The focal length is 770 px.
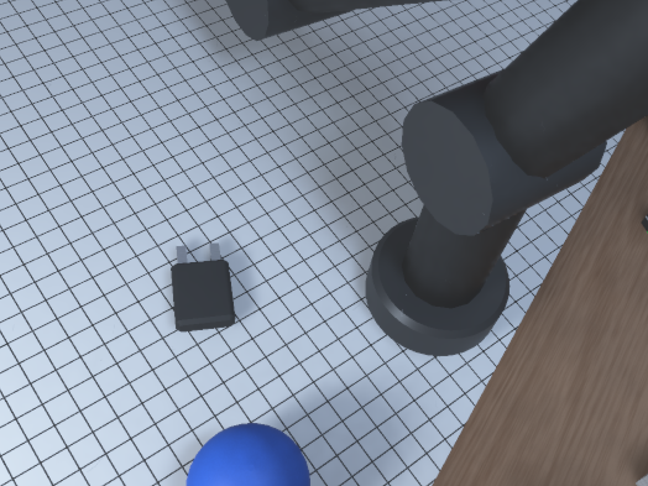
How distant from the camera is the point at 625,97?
290 mm

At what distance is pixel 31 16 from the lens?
64.4 centimetres

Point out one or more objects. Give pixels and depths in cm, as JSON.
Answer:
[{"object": "charger", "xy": [202, 292], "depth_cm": 50.9}]

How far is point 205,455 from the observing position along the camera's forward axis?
0.413 meters

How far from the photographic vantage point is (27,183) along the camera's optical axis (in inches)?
21.94

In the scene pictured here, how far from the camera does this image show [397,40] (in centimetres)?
68.3

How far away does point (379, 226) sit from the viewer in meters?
0.571

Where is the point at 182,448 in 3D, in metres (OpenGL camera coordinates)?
(-0.083, -0.122, -0.469)

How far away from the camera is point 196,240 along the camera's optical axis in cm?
54.7

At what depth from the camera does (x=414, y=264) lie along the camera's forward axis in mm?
484

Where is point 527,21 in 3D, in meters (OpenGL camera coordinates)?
(0.194, 0.212, -0.719)
